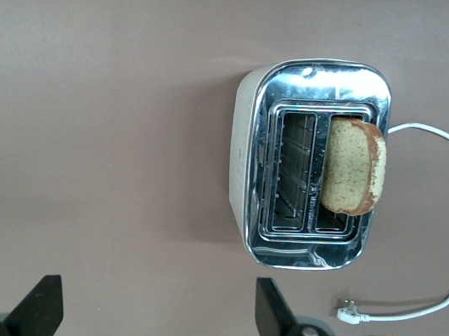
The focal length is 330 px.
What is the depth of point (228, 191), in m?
0.569
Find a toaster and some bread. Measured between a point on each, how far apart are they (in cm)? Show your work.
Toaster: pixel (318, 87), depth ≈ 35.0 cm
Bread: pixel (352, 168), depth ≈ 34.8 cm
Gap in the image plane ≈ 9.3 cm
Depth gap = 35.0 - 34.8 = 0.2 cm
Total distance = sqrt(gap in the image plane^2 + depth gap^2) = sqrt(9.3^2 + 0.2^2) = 9.3 cm
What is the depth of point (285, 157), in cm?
44.1
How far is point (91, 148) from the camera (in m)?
0.554
